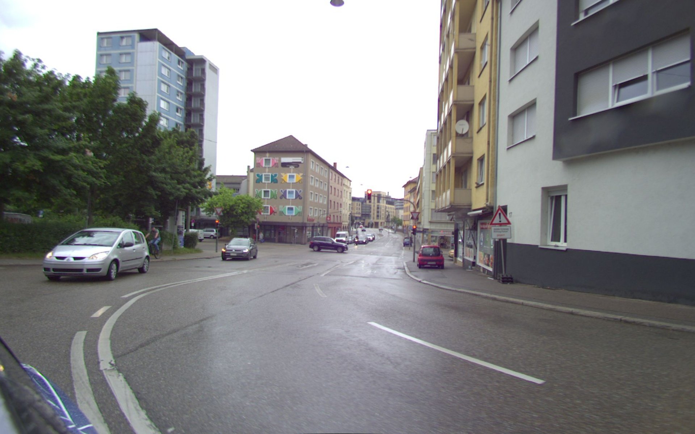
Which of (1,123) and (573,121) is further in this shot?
(1,123)

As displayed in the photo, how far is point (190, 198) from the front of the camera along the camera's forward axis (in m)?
28.0

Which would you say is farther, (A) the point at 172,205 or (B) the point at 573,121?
(A) the point at 172,205

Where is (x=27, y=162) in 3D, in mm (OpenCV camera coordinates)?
(-12908, -2143, 14825)

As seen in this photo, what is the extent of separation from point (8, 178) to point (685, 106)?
25794mm

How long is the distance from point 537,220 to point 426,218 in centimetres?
4725

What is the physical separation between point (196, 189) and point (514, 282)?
2122cm

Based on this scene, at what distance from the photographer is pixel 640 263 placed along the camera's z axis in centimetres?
929

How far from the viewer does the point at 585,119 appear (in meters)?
10.5

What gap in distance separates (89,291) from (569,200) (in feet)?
46.2

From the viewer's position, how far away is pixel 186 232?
32.1m

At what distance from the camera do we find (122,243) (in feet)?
38.8

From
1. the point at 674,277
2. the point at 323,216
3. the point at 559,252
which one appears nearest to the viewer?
the point at 674,277

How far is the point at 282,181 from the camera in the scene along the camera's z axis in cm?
6328

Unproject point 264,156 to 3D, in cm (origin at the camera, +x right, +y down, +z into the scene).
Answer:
(-1371, -1022, 6408)

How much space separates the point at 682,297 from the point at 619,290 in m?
1.39

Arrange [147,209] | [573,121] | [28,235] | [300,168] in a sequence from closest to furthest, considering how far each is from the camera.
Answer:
[573,121], [28,235], [147,209], [300,168]

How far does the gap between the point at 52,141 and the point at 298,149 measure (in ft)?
156

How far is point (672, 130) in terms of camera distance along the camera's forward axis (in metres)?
8.48

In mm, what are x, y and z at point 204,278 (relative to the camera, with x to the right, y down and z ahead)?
(-4708, 2094, 12383)

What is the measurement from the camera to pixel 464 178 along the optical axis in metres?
24.4

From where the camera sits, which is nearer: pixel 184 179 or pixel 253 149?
pixel 184 179

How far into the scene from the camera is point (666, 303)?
872 cm
